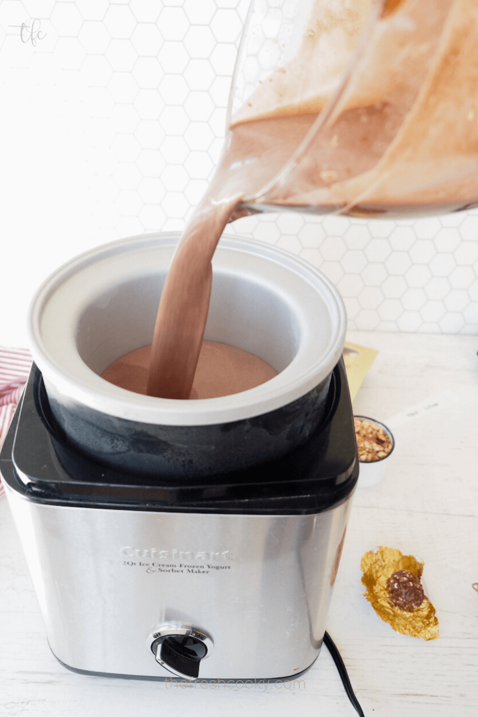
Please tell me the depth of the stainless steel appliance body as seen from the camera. Around 0.477 metres
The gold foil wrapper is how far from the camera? Around 0.594 metres
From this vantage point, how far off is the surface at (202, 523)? Around 0.443 metres
